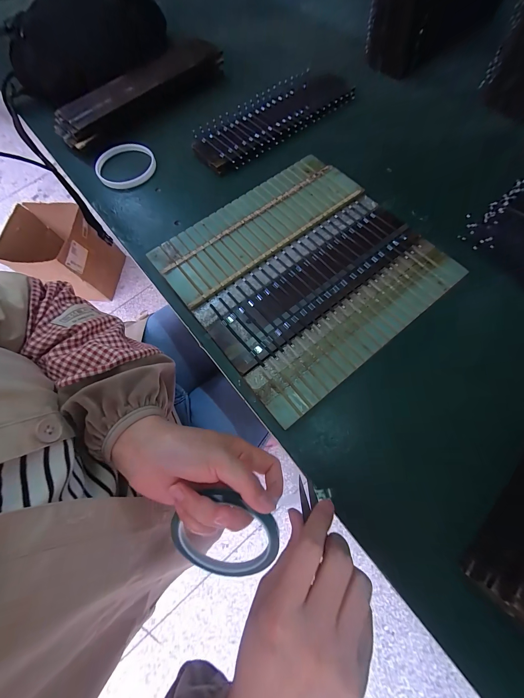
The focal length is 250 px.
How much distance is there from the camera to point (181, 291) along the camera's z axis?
0.28 meters

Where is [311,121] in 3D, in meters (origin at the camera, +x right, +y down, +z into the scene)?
(0.073, -0.335, 0.373)

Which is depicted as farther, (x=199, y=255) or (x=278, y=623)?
(x=199, y=255)

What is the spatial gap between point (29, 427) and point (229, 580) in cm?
93.8

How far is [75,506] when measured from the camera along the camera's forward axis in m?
0.18

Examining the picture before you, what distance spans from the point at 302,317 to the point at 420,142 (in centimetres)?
35.1

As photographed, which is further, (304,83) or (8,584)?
(304,83)

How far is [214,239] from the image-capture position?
307 millimetres

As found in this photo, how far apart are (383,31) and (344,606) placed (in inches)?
28.78

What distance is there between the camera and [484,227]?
0.30 m

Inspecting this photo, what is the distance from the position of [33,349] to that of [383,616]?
1112 millimetres

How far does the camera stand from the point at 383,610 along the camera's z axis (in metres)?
0.76

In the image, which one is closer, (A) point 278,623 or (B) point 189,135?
(A) point 278,623

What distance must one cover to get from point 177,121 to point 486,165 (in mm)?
458

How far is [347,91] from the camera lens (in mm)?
390

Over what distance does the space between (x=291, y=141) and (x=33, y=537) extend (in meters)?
0.49

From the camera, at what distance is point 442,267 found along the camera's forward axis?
0.936 feet

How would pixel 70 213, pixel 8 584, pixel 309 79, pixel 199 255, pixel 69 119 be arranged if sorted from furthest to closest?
pixel 70 213 > pixel 309 79 > pixel 69 119 > pixel 199 255 > pixel 8 584

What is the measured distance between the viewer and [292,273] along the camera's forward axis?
0.29m

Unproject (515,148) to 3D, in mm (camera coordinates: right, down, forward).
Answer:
(360, -285, 360)

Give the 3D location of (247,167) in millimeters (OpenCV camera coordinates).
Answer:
(-20, -251, 351)

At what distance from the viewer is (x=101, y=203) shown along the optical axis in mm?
338

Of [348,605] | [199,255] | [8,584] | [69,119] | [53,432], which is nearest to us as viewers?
[8,584]
